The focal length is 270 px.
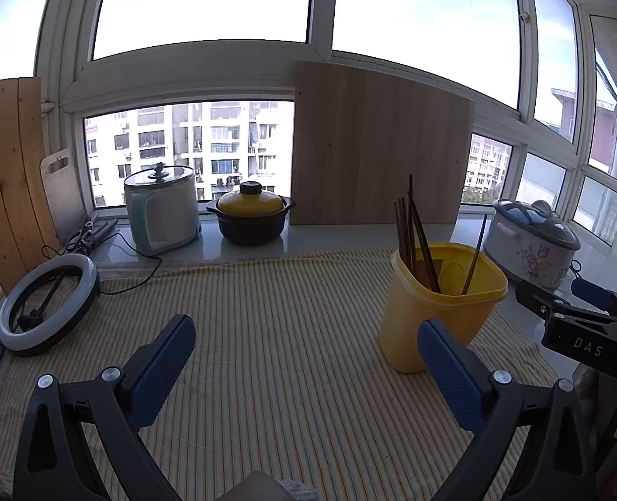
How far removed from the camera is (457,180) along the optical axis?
2.394 feet

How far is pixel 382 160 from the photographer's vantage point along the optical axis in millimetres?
656

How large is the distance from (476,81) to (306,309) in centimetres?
97.2

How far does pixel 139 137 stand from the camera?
57.6 centimetres

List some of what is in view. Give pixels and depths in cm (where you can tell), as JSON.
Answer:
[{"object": "ring light", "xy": [47, 302]}, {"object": "glass lid", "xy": [146, 177]}, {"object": "yellow lid", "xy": [250, 203], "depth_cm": 54.5}]

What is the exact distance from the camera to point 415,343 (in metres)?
0.279

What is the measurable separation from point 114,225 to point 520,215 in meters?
1.039

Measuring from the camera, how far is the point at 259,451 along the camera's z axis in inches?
8.38

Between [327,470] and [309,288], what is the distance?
0.299 metres

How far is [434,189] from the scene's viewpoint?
72.7cm

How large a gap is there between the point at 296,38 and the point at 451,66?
53.6 centimetres

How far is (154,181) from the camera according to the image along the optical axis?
470 mm

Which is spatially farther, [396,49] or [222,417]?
[396,49]

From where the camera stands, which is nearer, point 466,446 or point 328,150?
point 466,446

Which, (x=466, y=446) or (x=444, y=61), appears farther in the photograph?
(x=444, y=61)

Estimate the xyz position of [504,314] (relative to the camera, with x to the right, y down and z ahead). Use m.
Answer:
(0.382, 0.127, 0.412)

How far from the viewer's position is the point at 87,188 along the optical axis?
573 millimetres

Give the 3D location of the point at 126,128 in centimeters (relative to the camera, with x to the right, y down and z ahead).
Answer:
(-49.2, -32.7, 55.3)
